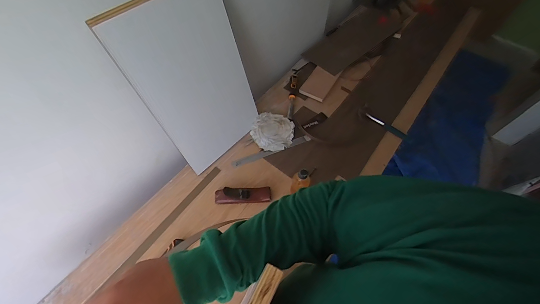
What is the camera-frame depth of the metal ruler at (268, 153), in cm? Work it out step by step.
Edges: (232, 165), (309, 137)
True span across the line of sight ≈ 32.1 cm
Apparent span = √((309 − 232)² + (165 − 137)²) = 82 px
Focal length ≈ 250 px
Depth = focal length × true span / apparent span = 250 × 32.1 / 82 = 97.9 cm
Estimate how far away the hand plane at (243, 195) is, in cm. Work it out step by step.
Edges: (214, 195), (271, 195)
True span across the line of sight ≈ 19.7 cm
Apparent span = 271 − 214 = 57 px
Depth = focal length × true span / apparent span = 250 × 19.7 / 57 = 86.4 cm
